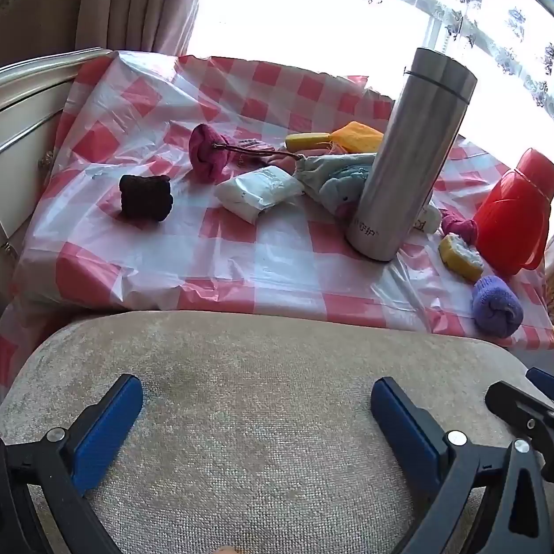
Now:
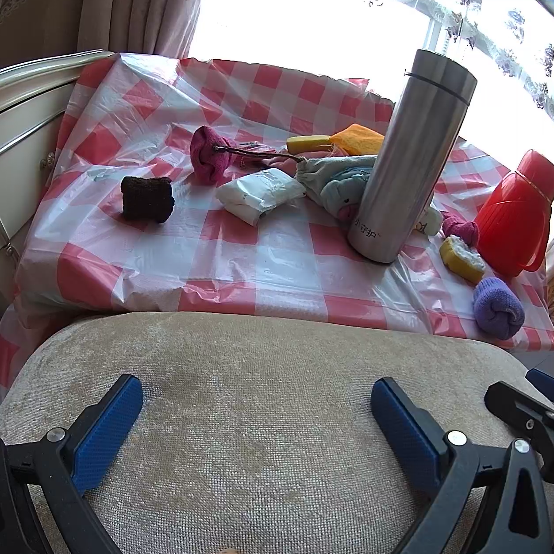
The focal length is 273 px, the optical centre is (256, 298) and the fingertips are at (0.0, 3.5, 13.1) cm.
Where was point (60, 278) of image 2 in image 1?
[59, 277]
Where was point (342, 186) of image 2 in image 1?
[341, 184]
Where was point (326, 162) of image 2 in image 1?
[325, 159]
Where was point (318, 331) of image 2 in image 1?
[317, 329]
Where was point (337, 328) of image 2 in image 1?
[336, 327]
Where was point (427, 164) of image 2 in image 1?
[426, 163]
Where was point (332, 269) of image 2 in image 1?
[331, 267]
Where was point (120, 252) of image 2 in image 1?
[118, 251]
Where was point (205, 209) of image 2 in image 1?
[203, 207]
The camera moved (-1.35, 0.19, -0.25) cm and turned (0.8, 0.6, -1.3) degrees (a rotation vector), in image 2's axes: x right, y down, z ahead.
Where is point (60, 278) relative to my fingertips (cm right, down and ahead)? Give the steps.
Same point in image 1: (59, 277)
Lens distortion: too large to triangulate
Depth by eye ~ 17.7 cm
Right of the camera ~ -15.7 cm
Down from the camera ~ -1.6 cm
Offset = (right, down, depth) - fingertips = (-15.7, -1.6, 17.7) - (0.0, 3.5, 13.1) = (-15.7, -5.1, 4.6) cm
Between the fingers? no
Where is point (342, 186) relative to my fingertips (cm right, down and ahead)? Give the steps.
Same point in image 1: (341, 184)
Lens distortion: too large to triangulate
Depth by eye ~ 25.9 cm
Right of the camera ~ 9.0 cm
Down from the camera ~ -11.8 cm
Offset = (right, down, depth) - fingertips = (9.0, -11.8, 25.9) - (0.0, 3.5, 13.1) = (9.0, -15.3, 12.8) cm
Between the fingers? no
